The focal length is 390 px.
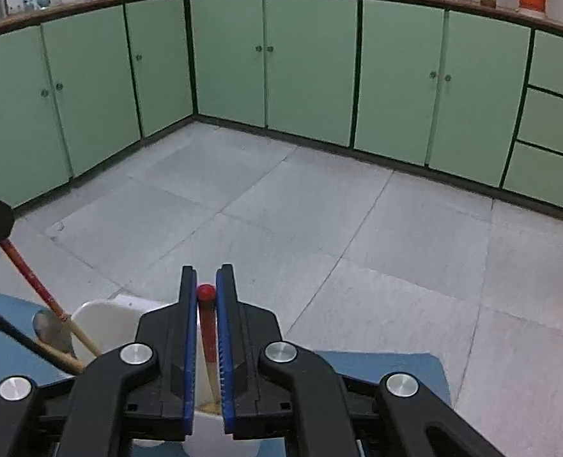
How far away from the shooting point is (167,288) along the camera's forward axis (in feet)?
3.69

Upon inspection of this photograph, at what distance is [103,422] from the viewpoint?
0.179 feet

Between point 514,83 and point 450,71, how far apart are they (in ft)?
0.92

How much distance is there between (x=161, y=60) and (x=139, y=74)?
16.1 cm

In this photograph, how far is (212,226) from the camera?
1380 mm

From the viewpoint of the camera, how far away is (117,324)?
268 mm

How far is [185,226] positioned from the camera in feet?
4.50

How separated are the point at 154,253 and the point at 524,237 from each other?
1.41m

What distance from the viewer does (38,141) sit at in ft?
4.21

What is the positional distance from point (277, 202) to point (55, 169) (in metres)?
0.92

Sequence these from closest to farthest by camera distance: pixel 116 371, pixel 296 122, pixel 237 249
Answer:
1. pixel 116 371
2. pixel 237 249
3. pixel 296 122

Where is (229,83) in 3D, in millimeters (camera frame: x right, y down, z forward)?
(-260, -755, 1933)

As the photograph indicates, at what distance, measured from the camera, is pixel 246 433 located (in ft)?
0.23

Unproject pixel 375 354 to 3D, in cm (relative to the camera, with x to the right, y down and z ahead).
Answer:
(10.2, 13.3, 39.2)

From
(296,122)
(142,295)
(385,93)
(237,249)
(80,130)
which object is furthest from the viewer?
(296,122)

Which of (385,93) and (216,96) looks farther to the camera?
(216,96)

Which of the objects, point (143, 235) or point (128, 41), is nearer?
point (143, 235)

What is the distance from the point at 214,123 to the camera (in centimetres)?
215.3

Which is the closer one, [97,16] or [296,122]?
[97,16]

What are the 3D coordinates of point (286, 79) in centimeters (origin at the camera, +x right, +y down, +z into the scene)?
(3.9, -69.9, 176.7)

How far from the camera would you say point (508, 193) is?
4.992ft

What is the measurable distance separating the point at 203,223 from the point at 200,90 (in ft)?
3.30

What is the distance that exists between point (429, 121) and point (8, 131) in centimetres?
168.7
